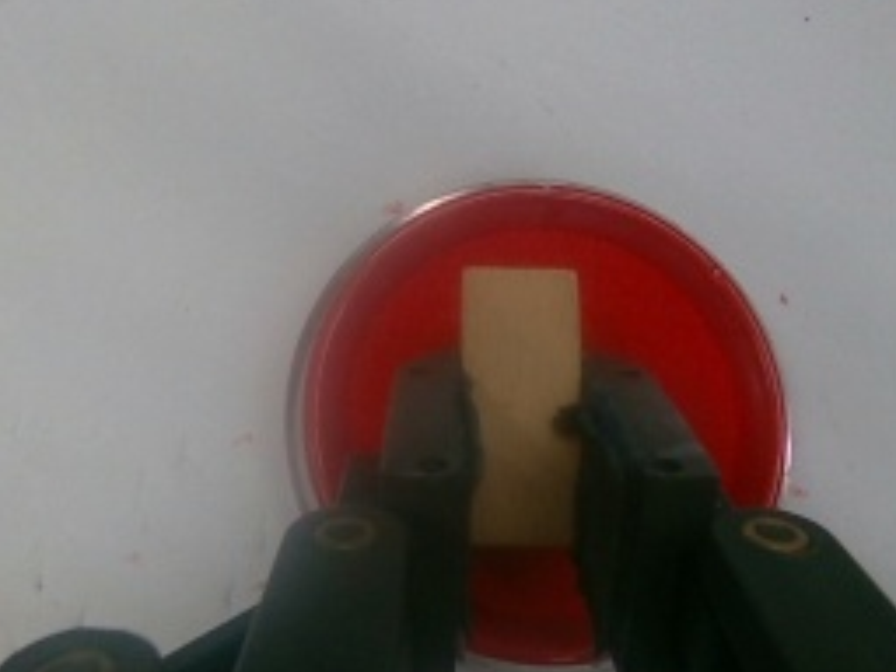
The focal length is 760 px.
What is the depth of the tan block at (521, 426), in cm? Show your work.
True span ≈ 3.4 cm
Endpoints: (521, 271), (521, 547)
Apparent span = 547 - 271 = 276 px
Depth = focal length · true span / apparent span = 760 · 3.4 / 276 = 9.4 cm
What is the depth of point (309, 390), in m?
0.12
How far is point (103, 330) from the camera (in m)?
0.13
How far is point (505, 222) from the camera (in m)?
0.13
